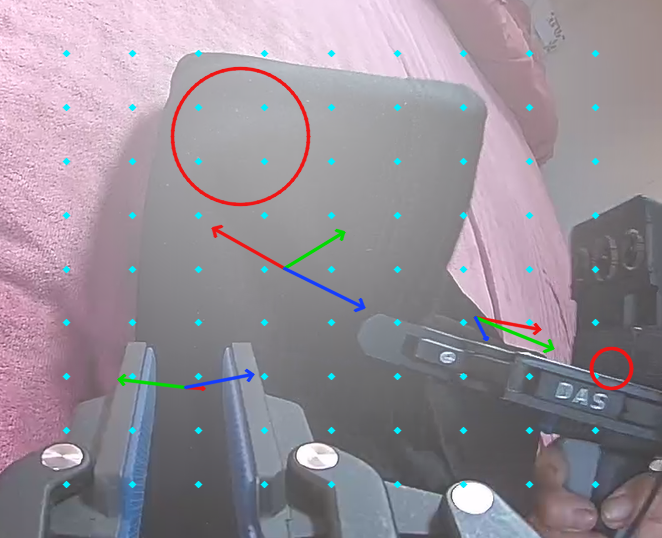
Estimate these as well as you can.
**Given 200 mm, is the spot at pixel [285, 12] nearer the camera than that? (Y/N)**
N.

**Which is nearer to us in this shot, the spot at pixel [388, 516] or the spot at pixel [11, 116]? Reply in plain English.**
The spot at pixel [388, 516].

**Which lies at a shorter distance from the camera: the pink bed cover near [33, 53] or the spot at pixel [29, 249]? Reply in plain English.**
Looks like the spot at pixel [29, 249].

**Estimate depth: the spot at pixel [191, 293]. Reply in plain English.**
Around 166 mm.

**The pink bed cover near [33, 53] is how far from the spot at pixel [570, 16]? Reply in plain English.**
Around 2784 mm.

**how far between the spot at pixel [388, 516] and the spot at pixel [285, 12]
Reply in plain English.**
Approximately 405 mm.

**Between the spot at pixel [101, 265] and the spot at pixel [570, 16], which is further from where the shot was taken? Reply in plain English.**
Looks like the spot at pixel [570, 16].

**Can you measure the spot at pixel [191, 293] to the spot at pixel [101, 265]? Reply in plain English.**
Looks like 46 mm.

